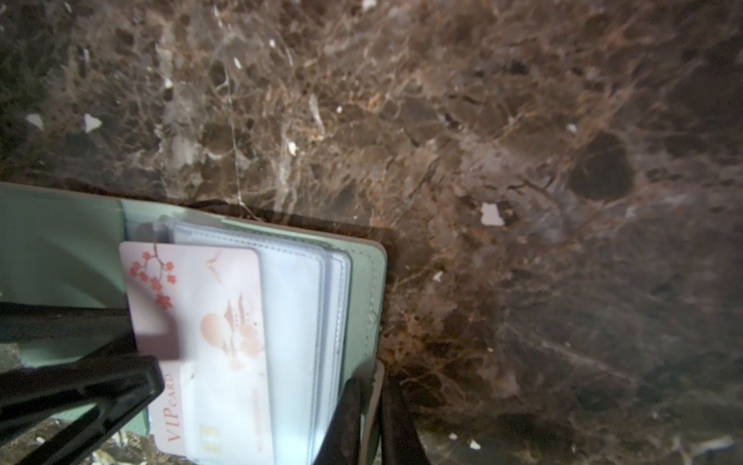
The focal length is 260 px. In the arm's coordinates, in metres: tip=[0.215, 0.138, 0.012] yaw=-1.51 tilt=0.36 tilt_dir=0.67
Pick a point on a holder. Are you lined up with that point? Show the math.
Holder: at (364, 282)
Where the gripper would land: (365, 390)
Offset right in the image ~ 0.000 m
Offset up in the image ~ 0.038 m
Image right, in the arm's axes = (cos(yaw), sin(yaw)) = (cos(-1.51), sin(-1.51)) = (0.061, -0.998)
Image up, in the arm's axes = (-sin(yaw), cos(yaw)) = (0.998, 0.061)
Move = offset right * image right + offset up * image up = 0.000 * (0.061, -0.998) + 0.038 * (0.998, 0.061) = (0.038, 0.002) m
Goal = tip + move = (0.215, 0.138) + (0.038, 0.002) = (0.253, 0.140) m
Length of the move = sqrt(0.038**2 + 0.002**2) = 0.038 m
Lined up (within 0.02 m)? 0.038 >= 0.02, so no
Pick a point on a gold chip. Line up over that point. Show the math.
Gold chip: at (209, 437)
Where the gripper would land: (365, 390)
Offset right in the image ~ -0.064 m
Offset up in the image ~ -0.026 m
Image right, in the arm's axes = (cos(yaw), sin(yaw)) = (cos(-1.51), sin(-1.51)) = (0.061, -0.998)
Image up, in the arm's axes = (-sin(yaw), cos(yaw)) = (0.998, 0.061)
Move = offset right * image right + offset up * image up = -0.064 * (0.061, -0.998) + (-0.026) * (0.998, 0.061) = (-0.030, 0.062) m
Goal = tip + move = (0.215, 0.138) + (-0.030, 0.062) = (0.185, 0.200) m
Length of the move = sqrt((-0.030)**2 + 0.062**2) = 0.069 m
Already lined up (within 0.02 m)? 0.069 >= 0.02, so no
